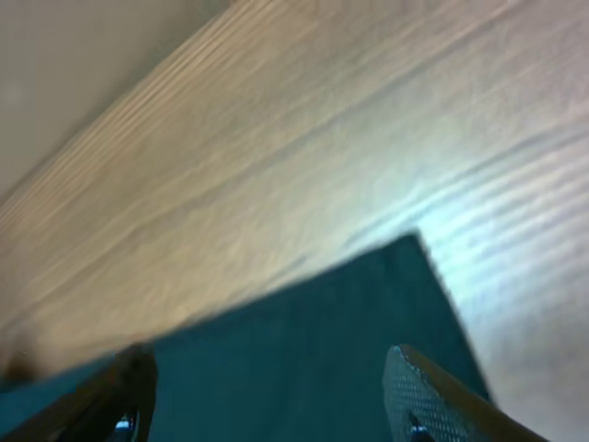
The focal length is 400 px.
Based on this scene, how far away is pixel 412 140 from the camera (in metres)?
0.28

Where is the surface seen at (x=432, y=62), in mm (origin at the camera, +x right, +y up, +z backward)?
(96, 111, -284)

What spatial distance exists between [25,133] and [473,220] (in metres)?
0.44

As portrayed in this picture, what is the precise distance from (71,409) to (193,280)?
285 mm

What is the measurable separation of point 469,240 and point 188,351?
9.13 inches

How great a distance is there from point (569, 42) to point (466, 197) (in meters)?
0.11

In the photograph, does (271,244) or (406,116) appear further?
(271,244)

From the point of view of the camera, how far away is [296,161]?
0.32 metres

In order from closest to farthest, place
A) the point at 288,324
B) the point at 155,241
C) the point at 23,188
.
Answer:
the point at 288,324 → the point at 155,241 → the point at 23,188

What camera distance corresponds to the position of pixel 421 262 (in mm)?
264

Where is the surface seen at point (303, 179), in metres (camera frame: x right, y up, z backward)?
(0.007, 0.032, -0.310)

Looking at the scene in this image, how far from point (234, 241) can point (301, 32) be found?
0.605 ft

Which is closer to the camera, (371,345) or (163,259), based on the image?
(371,345)

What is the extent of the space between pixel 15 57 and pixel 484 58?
14.79 inches

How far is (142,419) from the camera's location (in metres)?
0.09

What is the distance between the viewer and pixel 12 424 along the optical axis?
400 millimetres

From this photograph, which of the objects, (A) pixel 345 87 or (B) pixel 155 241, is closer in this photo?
(A) pixel 345 87

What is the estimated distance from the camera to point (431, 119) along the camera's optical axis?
0.28m

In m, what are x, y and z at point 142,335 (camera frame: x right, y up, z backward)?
(-0.137, -0.104, -0.351)

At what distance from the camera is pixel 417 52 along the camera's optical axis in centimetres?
29.0

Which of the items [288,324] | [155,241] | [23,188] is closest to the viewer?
[288,324]

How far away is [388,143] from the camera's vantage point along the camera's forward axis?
28.7 cm

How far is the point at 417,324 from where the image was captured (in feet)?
0.85
